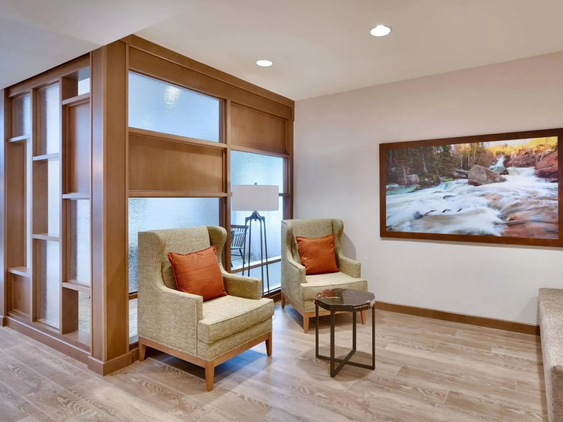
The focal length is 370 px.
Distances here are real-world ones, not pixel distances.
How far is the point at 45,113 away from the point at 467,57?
3.86 m

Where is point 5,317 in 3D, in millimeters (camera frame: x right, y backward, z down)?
(-2708, -3659, 1049)

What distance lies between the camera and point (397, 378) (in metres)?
2.59

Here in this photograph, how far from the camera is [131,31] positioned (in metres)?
2.48

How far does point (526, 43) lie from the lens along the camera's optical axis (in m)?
3.05

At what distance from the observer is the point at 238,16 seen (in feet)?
8.52

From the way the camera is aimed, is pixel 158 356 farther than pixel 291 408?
Yes

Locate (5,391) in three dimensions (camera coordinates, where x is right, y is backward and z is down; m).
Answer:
(-1.83, -2.47, 1.20)

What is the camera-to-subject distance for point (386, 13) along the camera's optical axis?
2548 mm

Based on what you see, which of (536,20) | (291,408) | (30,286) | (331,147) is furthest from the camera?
(331,147)

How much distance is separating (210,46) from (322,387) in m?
2.80

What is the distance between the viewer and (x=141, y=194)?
302 centimetres

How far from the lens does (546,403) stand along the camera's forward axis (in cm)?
227

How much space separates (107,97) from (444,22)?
2.51 metres

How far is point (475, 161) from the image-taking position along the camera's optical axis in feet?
11.9

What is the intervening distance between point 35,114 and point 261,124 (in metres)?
2.24

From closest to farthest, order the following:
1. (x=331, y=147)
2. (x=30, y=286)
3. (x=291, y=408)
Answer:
(x=291, y=408) → (x=30, y=286) → (x=331, y=147)

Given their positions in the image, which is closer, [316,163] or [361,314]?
[361,314]

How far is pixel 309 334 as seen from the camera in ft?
11.4

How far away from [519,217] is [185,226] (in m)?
3.13

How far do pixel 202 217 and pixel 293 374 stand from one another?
1.73 meters

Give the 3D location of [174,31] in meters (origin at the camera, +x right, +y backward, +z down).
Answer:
(-0.82, -2.83, -1.37)

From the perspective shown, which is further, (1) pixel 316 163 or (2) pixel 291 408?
(1) pixel 316 163
